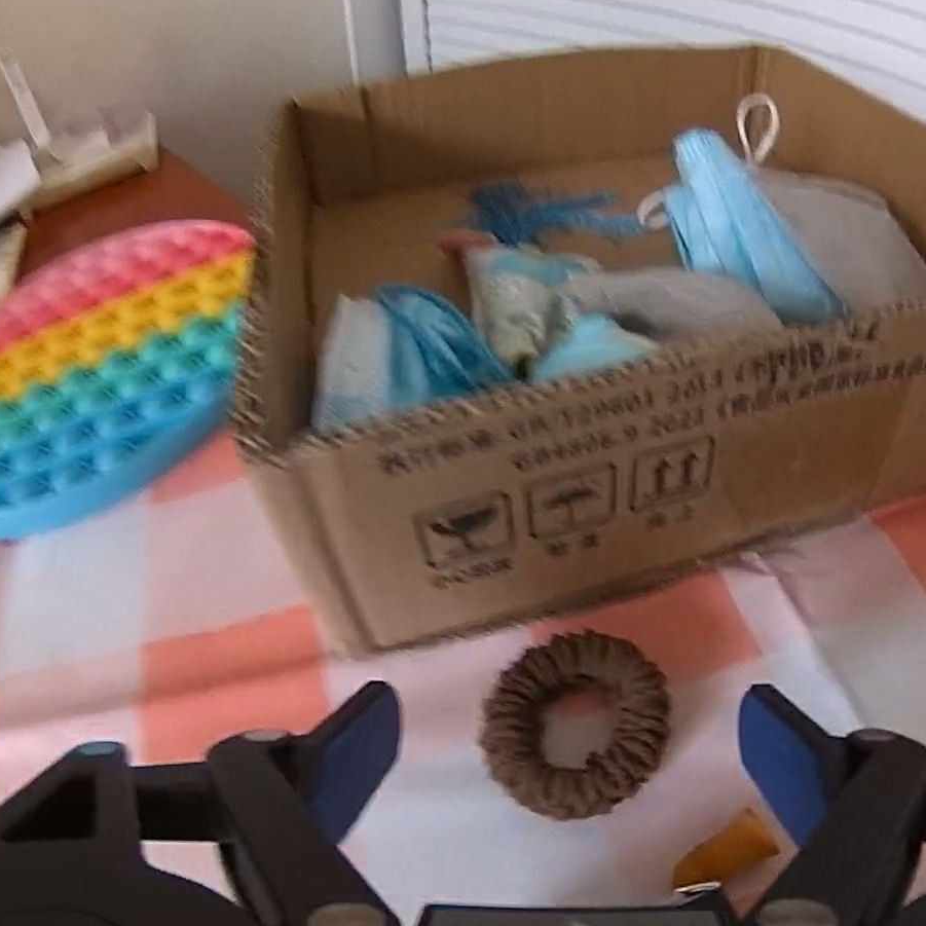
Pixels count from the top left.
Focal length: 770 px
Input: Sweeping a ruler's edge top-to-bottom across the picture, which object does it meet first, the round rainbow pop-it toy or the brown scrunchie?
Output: the round rainbow pop-it toy
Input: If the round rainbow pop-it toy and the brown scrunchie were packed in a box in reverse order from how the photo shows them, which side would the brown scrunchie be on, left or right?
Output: left
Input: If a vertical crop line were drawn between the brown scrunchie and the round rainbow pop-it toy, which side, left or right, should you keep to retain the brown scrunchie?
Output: right
